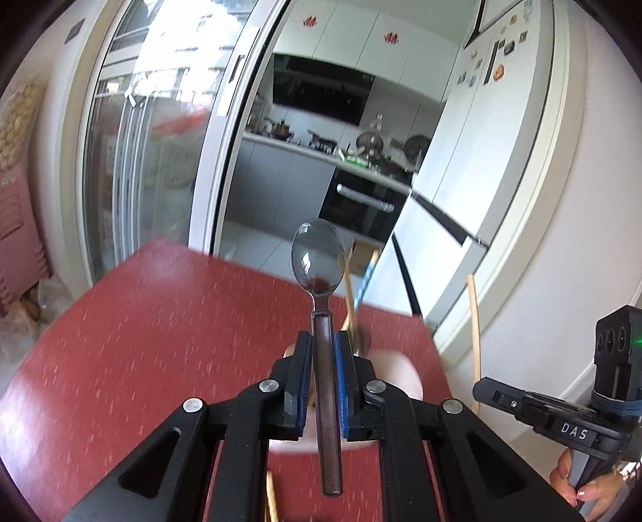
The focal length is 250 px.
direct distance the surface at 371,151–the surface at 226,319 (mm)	2127
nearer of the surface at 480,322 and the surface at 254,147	surface at 480,322
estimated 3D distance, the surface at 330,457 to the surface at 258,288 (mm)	469
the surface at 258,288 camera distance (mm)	521
